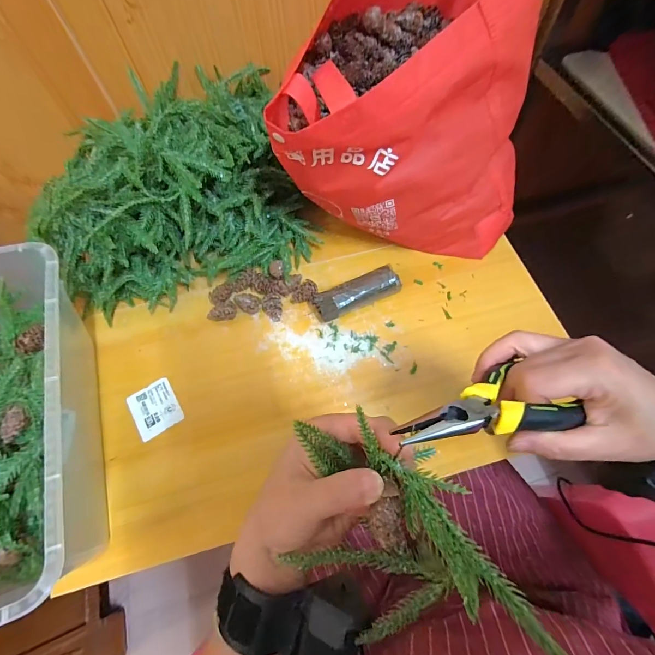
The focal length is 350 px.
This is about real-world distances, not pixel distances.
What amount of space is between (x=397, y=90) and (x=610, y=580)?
0.52 meters

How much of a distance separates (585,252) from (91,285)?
817 millimetres

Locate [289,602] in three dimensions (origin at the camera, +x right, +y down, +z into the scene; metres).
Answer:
(-0.023, 0.166, 0.211)

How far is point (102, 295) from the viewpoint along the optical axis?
1.379 feet

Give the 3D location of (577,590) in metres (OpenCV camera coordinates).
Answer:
(0.245, 0.258, 0.340)

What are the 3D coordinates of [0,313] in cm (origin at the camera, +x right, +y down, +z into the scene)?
(-33.3, -1.4, 35.9)

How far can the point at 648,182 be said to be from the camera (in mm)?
491

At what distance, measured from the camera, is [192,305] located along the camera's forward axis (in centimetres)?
46.1

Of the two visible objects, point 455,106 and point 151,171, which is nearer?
point 455,106

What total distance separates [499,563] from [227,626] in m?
0.28

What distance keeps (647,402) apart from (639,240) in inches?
19.62

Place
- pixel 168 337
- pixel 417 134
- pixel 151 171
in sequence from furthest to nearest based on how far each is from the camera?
pixel 168 337
pixel 151 171
pixel 417 134

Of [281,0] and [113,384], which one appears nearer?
[113,384]

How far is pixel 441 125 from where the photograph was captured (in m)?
0.34

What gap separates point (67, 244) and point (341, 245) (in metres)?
0.32

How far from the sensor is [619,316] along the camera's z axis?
24.36 inches

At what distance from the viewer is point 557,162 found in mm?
653

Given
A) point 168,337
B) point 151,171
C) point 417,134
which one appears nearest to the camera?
point 417,134

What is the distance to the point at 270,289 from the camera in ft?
1.46

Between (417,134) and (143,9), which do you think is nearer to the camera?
(417,134)

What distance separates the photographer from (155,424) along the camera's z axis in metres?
0.39

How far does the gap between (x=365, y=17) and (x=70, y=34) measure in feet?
1.24

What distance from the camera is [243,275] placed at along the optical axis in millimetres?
452
